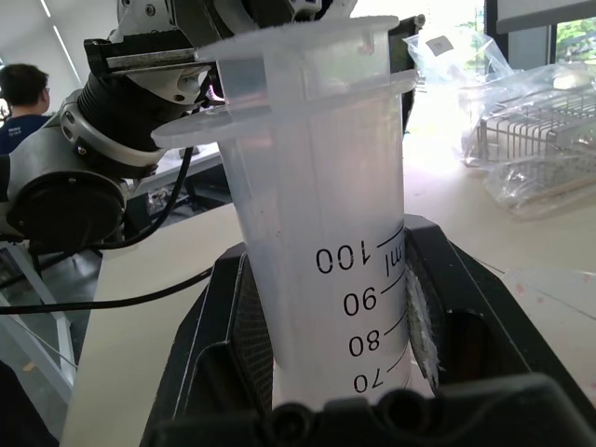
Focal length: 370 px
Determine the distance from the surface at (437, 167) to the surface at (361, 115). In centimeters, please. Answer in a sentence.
In the real scene, the surface at (437, 167) and the surface at (361, 115) are separated by 55.1 cm, point to point.
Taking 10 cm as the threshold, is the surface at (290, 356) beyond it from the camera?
no
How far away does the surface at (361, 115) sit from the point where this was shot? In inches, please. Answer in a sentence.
The estimated depth of the surface at (361, 115) from the camera is 2.6 in.
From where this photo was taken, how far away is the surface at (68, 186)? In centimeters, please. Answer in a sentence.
The estimated depth of the surface at (68, 186) from the camera is 21.3 cm.
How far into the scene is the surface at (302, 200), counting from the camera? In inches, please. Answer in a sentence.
The estimated depth of the surface at (302, 200) from the camera is 2.6 in.
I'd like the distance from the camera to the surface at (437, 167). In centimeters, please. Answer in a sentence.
The distance between the lens and the surface at (437, 167) is 57.1 cm.
